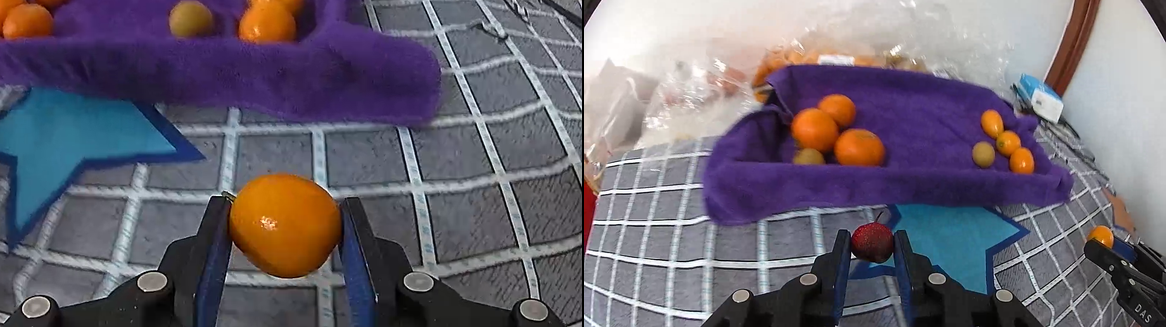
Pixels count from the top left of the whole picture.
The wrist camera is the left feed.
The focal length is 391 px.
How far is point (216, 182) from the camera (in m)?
0.174
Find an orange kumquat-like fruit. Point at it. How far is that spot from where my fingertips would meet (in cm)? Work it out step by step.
Where the fingertips would meet: at (288, 216), depth ≈ 12.9 cm
Orange kumquat-like fruit: at (286, 233), depth ≈ 10.2 cm
Forward = object depth − fingertip depth = 10.2 − 12.9 = -2.7 cm
Right of the fingertips ≈ -0.1 cm
Down from the fingertips ≈ -0.3 cm
Total distance = √(forward² + right² + down²) = √((-2.7)² + (-0.1)² + (-0.3)²) = 2.7 cm
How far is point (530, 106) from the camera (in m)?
0.182
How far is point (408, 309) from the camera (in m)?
0.072
